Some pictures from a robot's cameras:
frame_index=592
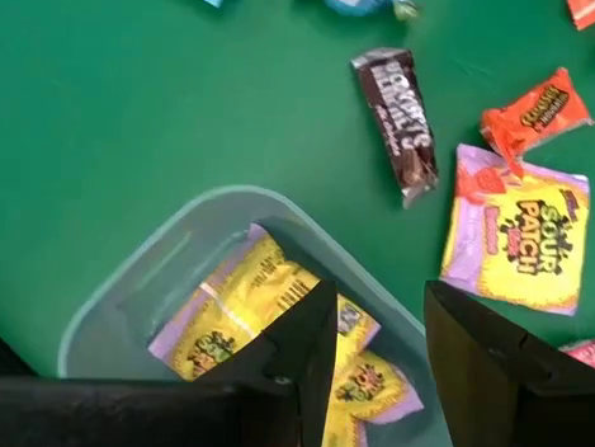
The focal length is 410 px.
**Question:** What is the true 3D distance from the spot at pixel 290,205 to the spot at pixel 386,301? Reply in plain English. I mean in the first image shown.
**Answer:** Approximately 0.070 m.

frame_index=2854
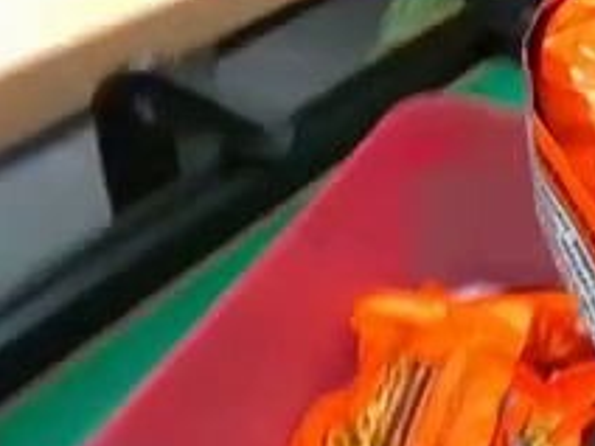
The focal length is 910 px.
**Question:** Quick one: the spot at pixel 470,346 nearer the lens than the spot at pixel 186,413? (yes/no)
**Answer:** No.

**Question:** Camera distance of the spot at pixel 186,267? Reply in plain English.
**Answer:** About 0.308 m from the camera.

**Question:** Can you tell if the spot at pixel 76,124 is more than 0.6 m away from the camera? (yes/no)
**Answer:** No.

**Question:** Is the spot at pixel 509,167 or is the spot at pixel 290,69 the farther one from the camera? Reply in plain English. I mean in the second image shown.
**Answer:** The spot at pixel 290,69.

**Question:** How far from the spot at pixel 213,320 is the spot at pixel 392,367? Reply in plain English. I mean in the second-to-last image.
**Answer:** About 0.089 m apart.

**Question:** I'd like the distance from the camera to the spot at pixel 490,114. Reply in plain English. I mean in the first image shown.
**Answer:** The depth is 0.205 m.

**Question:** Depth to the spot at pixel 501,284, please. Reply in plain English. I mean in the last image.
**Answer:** I'd estimate 0.268 m.

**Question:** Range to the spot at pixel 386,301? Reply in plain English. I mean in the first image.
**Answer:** The depth is 0.212 m.

